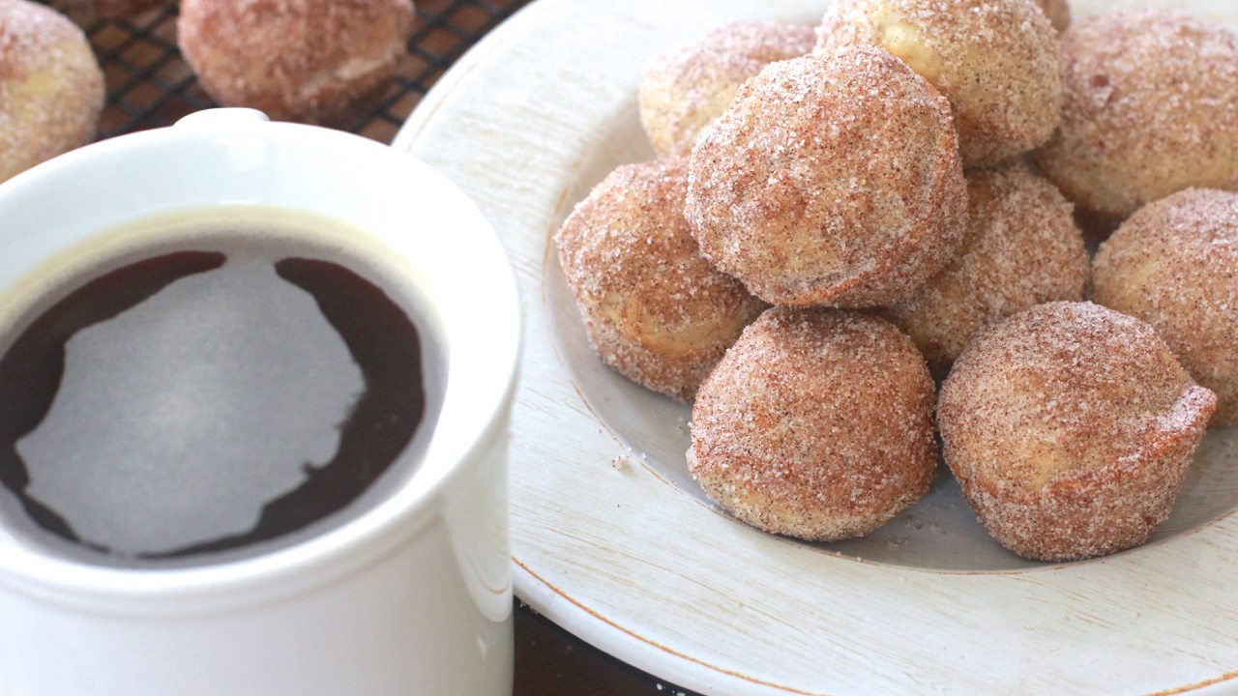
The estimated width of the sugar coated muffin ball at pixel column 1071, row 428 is 43 millimeters.
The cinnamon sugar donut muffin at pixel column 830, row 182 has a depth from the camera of 288 millimeters.
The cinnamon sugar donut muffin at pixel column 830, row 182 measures 45 millimeters across.
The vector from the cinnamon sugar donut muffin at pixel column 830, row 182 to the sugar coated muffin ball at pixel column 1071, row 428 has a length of 56 millimeters.
